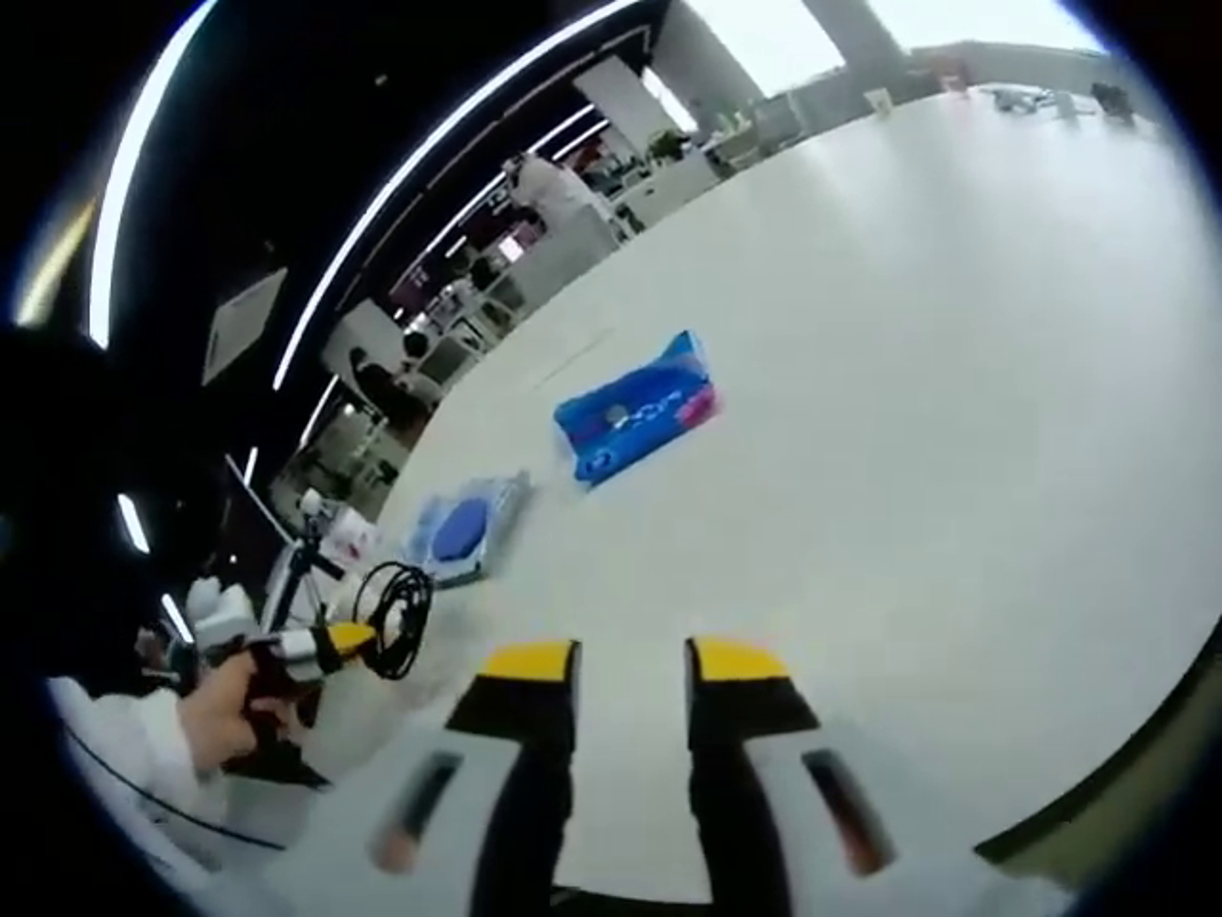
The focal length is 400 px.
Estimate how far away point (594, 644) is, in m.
0.209
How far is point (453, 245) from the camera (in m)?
4.596
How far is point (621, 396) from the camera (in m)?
0.323
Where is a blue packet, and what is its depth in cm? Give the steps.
Pixel: (636, 407)
Edges: (571, 450), (707, 369)
Size in the image = √((707 − 571)² + (450 − 369)²) = 158 px
Physical size ≈ 12.9 cm
Distance = focal length × physical size ÷ size in the image = 400 × 12.9 ÷ 158 = 32.7 cm
